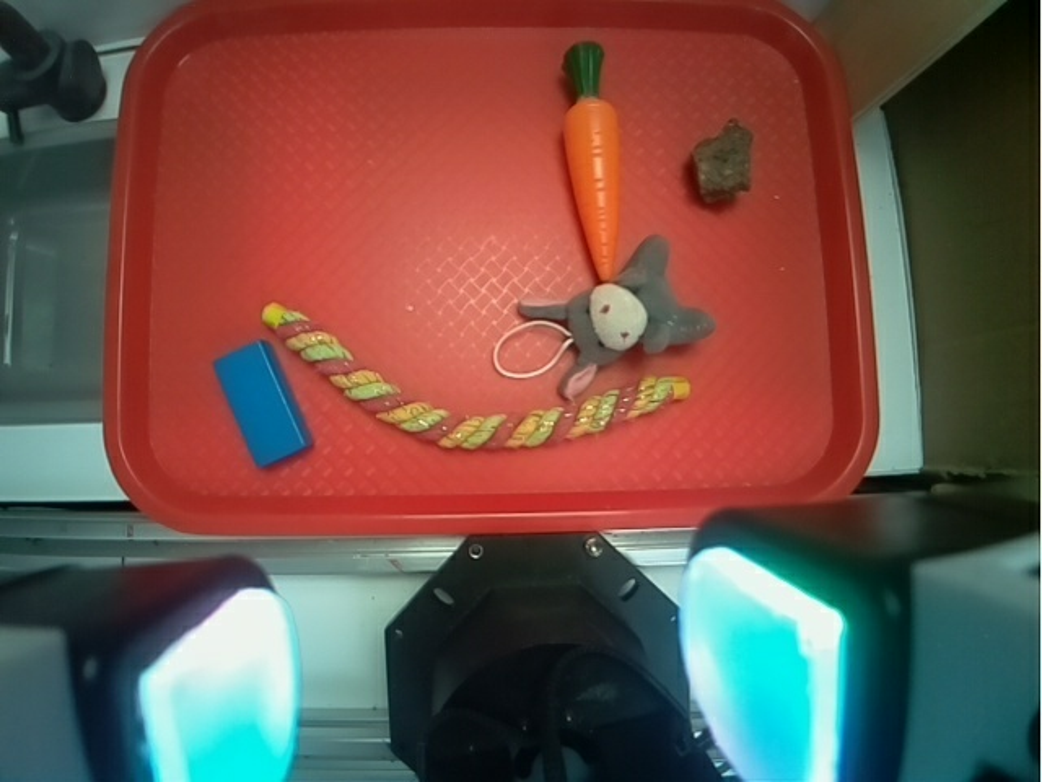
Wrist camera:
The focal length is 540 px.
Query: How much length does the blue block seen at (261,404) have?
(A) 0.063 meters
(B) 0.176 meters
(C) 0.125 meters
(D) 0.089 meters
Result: A
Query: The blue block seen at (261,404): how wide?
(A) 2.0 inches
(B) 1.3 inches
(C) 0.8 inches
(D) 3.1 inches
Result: B
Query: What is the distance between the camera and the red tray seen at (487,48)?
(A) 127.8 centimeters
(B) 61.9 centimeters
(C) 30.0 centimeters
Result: C
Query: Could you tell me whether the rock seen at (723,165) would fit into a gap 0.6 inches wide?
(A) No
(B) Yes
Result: A
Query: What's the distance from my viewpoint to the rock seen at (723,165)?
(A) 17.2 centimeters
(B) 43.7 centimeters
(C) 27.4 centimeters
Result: C
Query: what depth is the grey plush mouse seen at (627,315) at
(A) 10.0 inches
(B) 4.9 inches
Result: A
